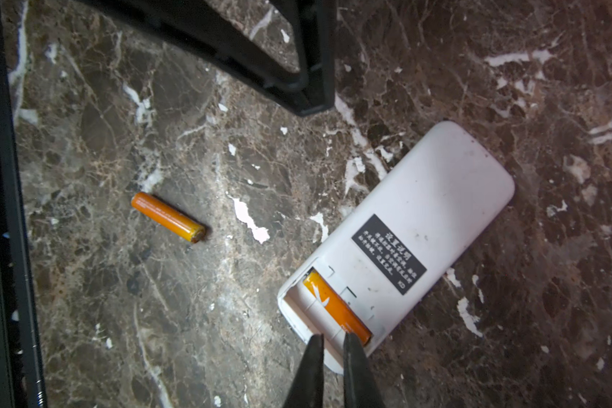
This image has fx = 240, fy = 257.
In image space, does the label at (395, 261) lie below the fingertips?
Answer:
no
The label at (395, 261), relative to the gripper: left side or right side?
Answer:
right
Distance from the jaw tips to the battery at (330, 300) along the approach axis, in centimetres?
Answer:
2.9 centimetres
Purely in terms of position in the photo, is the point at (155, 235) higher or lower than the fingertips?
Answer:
higher
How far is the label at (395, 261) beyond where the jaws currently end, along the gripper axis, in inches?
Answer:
1.5 inches
